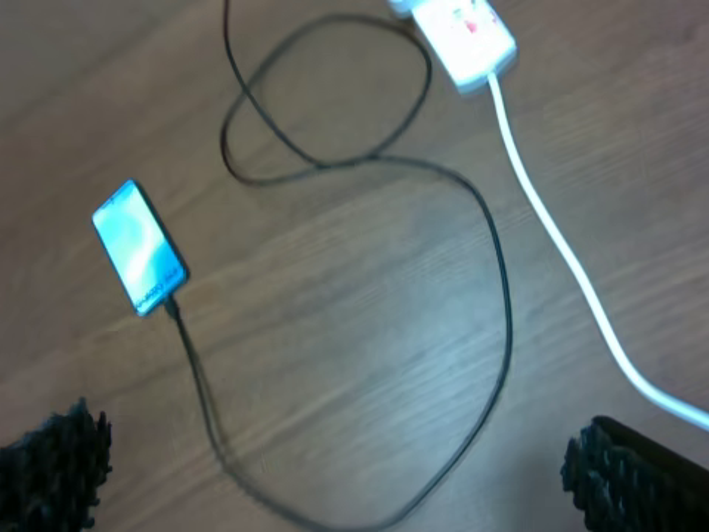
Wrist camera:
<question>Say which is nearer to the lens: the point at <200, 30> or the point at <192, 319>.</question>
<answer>the point at <192, 319></answer>
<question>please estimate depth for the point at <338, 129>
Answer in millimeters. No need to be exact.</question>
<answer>502 millimeters</answer>
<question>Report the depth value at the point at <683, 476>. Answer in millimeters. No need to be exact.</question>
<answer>70 millimeters</answer>
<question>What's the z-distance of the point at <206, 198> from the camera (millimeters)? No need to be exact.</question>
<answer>537 millimeters</answer>
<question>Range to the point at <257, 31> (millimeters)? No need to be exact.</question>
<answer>573 millimeters</answer>
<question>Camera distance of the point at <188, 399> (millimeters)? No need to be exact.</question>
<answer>483 millimeters</answer>
